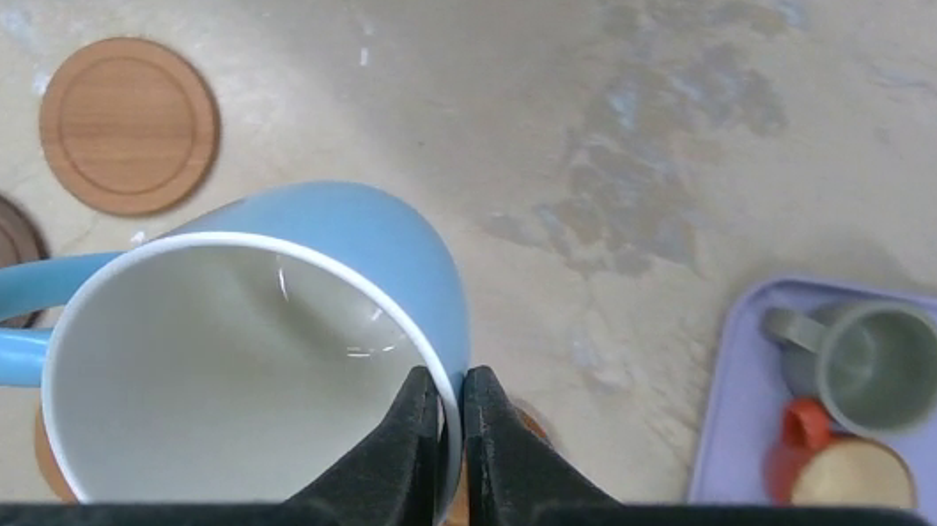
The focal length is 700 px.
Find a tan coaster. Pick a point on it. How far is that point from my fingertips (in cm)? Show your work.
Where the fingertips would meet: at (452, 379), depth ≈ 15.0 cm
Tan coaster: at (130, 117), depth ≈ 35.3 cm
Forward = object depth - fingertip depth = 35.3 - 15.0 = 20.3 cm
Right of the fingertips ≈ -16.7 cm
Down from the fingertips ≈ -11.2 cm
Total distance = sqrt(forward^2 + right^2 + down^2) = sqrt(20.3^2 + (-16.7)^2 + (-11.2)^2) = 28.6 cm
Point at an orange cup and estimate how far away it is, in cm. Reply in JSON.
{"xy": [819, 464], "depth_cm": 33.1}
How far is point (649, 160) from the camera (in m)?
0.37
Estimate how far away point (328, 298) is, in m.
0.20
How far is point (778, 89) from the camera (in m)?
0.37
